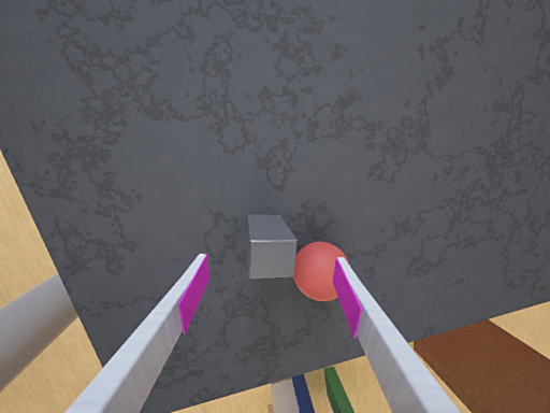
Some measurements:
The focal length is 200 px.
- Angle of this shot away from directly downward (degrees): 16
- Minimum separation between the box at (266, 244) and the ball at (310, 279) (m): 0.016
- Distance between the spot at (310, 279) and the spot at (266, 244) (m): 0.065
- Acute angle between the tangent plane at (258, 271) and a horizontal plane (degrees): 0
